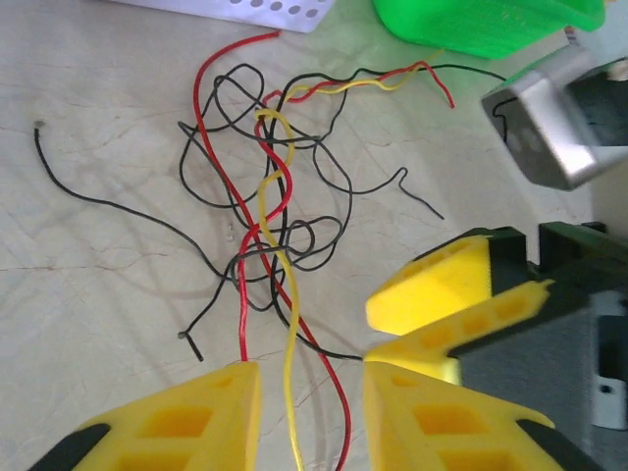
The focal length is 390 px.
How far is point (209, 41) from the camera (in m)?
0.256
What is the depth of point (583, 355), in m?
0.097
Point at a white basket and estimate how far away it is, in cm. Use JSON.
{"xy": [295, 15], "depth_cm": 27.7}
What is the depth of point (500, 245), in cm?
16.6
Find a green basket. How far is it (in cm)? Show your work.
Location: (487, 28)
Opposite edges: (389, 28), (595, 28)
Span in pixels = 595 - 389 = 206 px
Actual span: about 20.0 cm
Depth = focal length * actual span / span in pixels = 390 * 20.0 / 206 = 37.9 cm
